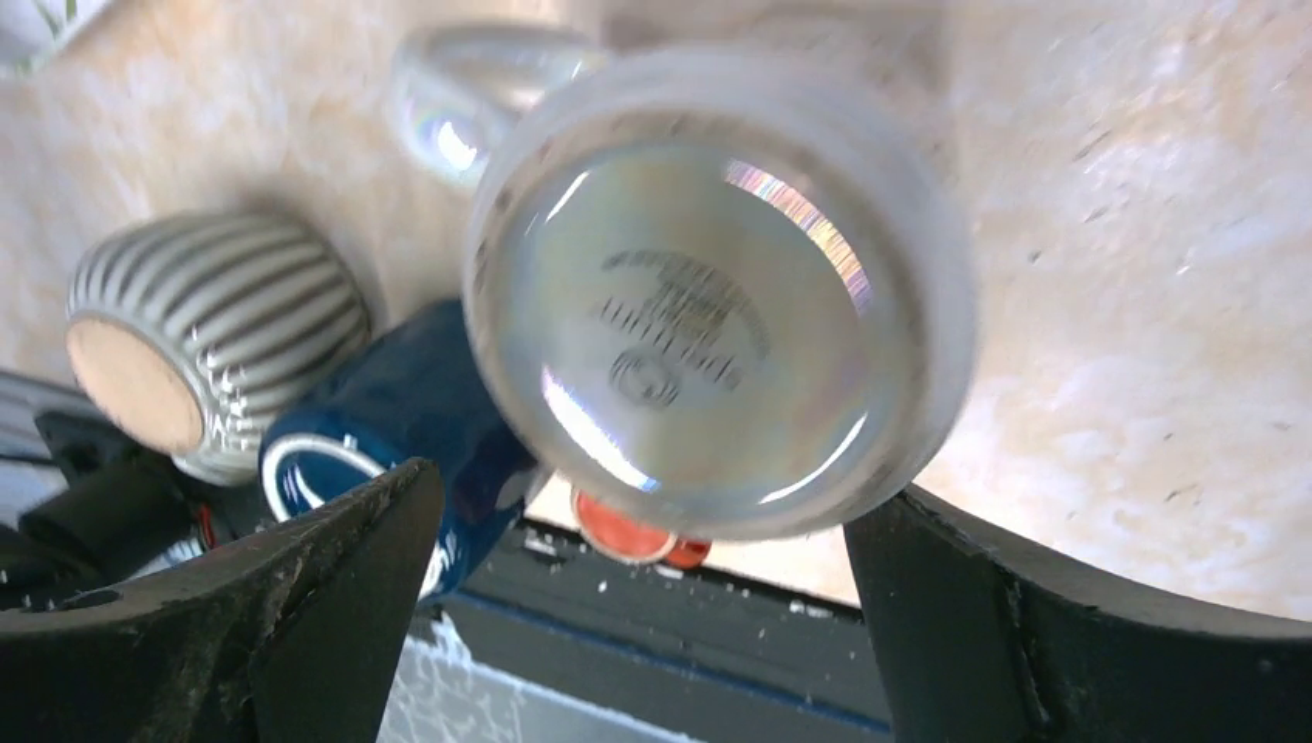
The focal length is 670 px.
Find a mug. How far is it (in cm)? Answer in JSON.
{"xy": [215, 302], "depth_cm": 22.8}
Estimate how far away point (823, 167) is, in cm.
8.4
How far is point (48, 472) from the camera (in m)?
0.46
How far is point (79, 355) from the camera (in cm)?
24.0
